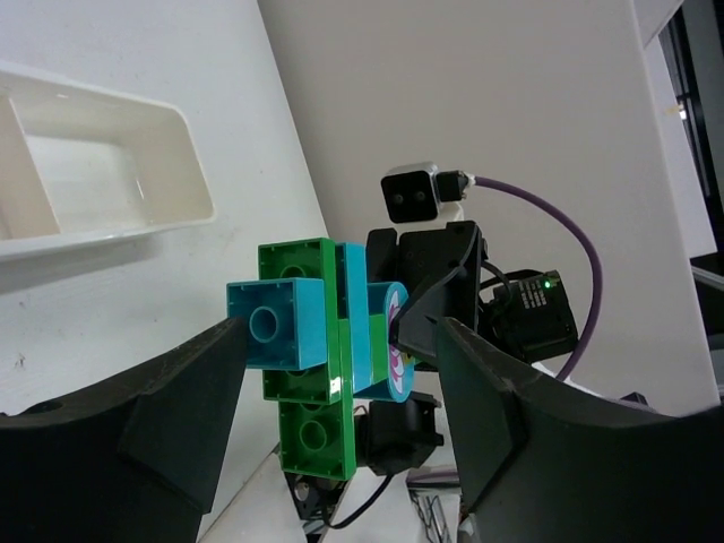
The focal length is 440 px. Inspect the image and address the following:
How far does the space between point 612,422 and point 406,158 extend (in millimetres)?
731

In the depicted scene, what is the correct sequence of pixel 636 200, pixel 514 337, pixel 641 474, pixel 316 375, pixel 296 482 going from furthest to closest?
1. pixel 636 200
2. pixel 296 482
3. pixel 514 337
4. pixel 316 375
5. pixel 641 474

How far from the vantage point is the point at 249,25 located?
66.9cm

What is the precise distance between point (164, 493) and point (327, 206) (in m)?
0.744

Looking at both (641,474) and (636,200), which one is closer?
(641,474)

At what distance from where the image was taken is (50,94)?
10.25 inches

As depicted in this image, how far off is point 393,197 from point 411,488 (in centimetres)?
66.7

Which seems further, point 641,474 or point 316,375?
point 316,375

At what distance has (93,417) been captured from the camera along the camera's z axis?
0.217 ft

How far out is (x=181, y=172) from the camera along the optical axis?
0.368m

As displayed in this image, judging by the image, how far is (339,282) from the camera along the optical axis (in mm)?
186

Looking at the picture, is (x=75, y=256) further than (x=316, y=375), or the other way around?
(x=75, y=256)

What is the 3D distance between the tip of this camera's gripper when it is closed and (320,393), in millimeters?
37

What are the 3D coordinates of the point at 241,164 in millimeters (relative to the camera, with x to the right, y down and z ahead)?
(-153, -141, 549)

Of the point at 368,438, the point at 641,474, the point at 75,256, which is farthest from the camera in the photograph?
the point at 368,438

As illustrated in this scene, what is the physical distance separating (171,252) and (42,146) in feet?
0.414

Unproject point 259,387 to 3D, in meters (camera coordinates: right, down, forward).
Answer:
(-0.112, 0.117, 0.470)

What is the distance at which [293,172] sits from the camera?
0.697 m

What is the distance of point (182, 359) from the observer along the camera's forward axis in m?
0.103

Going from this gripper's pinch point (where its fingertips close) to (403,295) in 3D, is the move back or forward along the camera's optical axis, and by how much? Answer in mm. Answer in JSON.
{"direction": "forward", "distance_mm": 93}

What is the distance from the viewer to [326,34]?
29.71 inches

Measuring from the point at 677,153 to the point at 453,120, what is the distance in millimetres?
1545

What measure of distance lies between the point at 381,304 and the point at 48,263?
0.226m

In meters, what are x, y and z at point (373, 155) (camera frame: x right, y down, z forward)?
(0.016, -0.213, 0.771)

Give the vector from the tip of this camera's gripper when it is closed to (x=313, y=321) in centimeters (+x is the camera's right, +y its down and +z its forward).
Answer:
(-1.2, 0.0, 1.0)

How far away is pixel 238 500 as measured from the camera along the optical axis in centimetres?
39.5

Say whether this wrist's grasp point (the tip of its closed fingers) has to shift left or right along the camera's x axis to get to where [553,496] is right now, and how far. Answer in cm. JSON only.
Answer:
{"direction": "right", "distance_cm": 3.4}
